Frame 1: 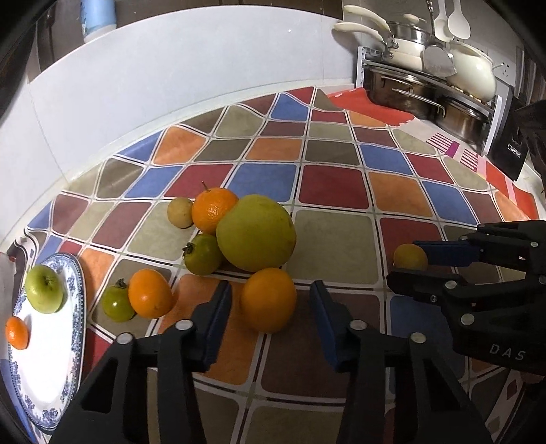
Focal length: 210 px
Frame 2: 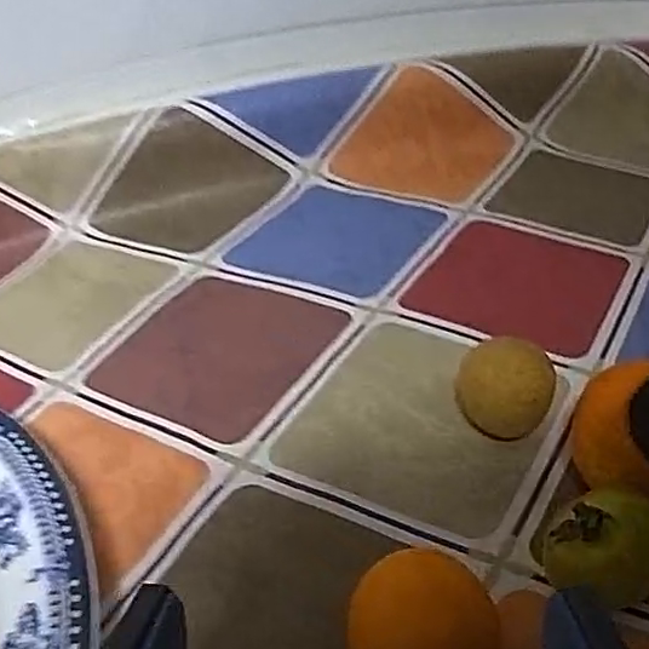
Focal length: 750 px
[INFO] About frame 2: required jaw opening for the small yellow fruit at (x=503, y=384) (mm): 27
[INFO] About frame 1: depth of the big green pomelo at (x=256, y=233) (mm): 117
